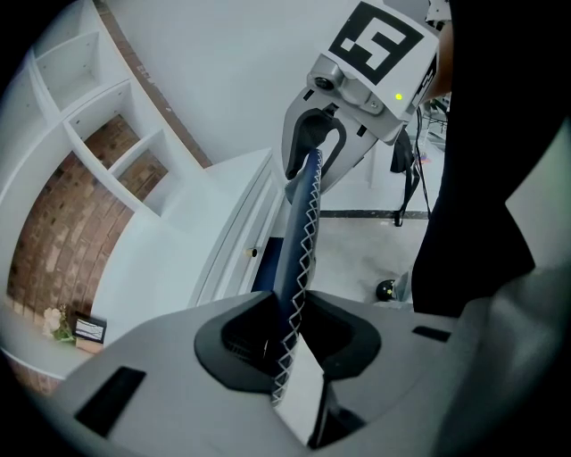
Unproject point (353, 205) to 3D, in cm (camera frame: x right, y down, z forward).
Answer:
(51.0, -15.2, 87.6)

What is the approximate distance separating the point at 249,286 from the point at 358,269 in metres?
0.726

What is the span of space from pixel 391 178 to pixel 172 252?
100.4 cm

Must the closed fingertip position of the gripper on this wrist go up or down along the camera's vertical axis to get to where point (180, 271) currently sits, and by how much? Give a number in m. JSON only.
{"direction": "down", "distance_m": 0.036}

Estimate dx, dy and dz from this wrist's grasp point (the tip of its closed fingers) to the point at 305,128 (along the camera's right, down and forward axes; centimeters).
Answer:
(2.0, -16.9, 2.4)

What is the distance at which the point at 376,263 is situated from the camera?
730mm

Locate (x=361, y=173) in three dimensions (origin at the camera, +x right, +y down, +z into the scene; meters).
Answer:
(0.451, -0.302, 0.659)

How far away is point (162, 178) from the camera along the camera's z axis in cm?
53.9

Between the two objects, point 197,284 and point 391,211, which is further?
point 391,211

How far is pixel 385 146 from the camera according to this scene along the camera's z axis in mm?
490

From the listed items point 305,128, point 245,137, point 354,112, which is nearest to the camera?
point 354,112

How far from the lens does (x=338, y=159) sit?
0.398 feet

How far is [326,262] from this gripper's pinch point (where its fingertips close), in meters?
0.810

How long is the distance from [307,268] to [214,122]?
0.910 m

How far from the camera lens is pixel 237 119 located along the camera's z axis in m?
0.576

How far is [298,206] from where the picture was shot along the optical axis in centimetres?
12.3

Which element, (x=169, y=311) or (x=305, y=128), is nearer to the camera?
(x=305, y=128)

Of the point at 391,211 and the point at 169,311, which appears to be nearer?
the point at 169,311

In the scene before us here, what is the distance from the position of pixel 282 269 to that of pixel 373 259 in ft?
2.920

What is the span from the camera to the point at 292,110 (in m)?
0.124

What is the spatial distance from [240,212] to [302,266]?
0.224 m

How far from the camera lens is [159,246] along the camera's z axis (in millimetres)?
304

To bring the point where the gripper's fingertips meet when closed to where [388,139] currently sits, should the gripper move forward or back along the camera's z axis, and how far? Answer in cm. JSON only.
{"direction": "back", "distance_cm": 2.6}

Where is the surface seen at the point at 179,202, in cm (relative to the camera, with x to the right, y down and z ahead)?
(-36.7, -9.0, 40.9)

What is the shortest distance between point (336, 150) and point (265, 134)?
0.675 metres

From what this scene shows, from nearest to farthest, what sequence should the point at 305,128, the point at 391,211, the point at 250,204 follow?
1. the point at 305,128
2. the point at 250,204
3. the point at 391,211

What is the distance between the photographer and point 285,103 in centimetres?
46.9
